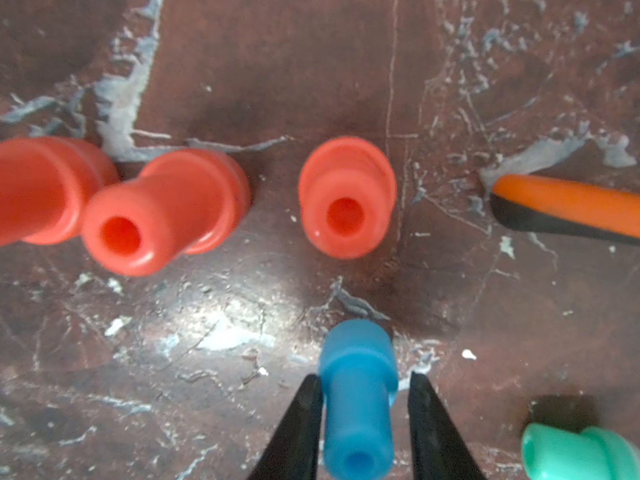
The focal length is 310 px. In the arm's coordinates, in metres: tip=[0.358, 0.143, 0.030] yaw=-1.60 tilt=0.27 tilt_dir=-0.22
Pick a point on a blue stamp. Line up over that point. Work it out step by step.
Blue stamp: pixel (358, 419)
Spot straight below the gripper: (366, 389)
Gap right in the picture ≈ -0.002 m
Gap up in the picture ≈ 0.007 m (measured in the arm's xy plane; from this camera angle, the point appears below the landing spot)
Picture right, in the arm's axes = (cos(yaw), sin(yaw)) = (cos(-1.60), sin(-1.60)) = (-0.029, -1.000)
Picture up, in the arm's axes = (-sin(yaw), cos(yaw)) = (1.000, -0.029)
Move = gap right × picture right + gap up × picture up = -0.002 × (-0.029, -1.000) + 0.007 × (1.000, -0.029) = (0.007, 0.002) m
Target = tip + move = (0.358, 0.143) + (0.007, 0.002) = (0.365, 0.145) m
Distance to move = √(0.007² + 0.002²) = 0.007 m
Lined up already (within 0.02 m)? 0.007 < 0.02, so yes
